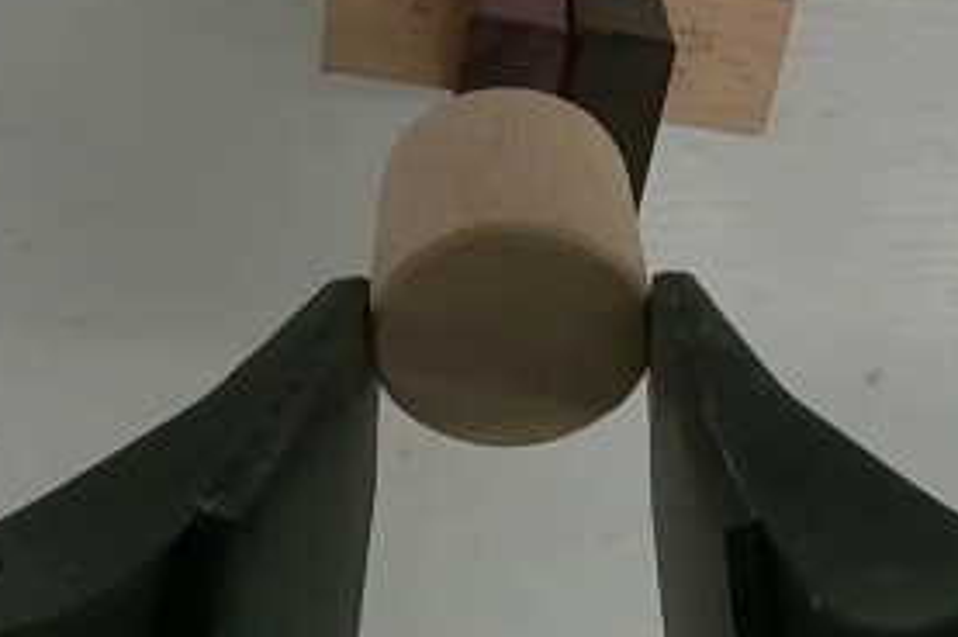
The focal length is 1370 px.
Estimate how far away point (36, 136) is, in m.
0.274
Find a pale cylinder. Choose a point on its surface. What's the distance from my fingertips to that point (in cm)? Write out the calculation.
Where the fingertips would meet: at (515, 305), depth ≈ 14.9 cm
Pale cylinder: at (506, 240), depth ≈ 14.0 cm
Ahead = object depth - fingertip depth = 14.0 - 14.9 = -0.9 cm
Right of the fingertips ≈ -0.1 cm
Down from the fingertips ≈ -0.8 cm
Distance = √(ahead² + right² + down²) = √((-0.9)² + (-0.1)² + (-0.8)²) = 1.2 cm
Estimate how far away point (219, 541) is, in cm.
8.2
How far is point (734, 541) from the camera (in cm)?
8.0
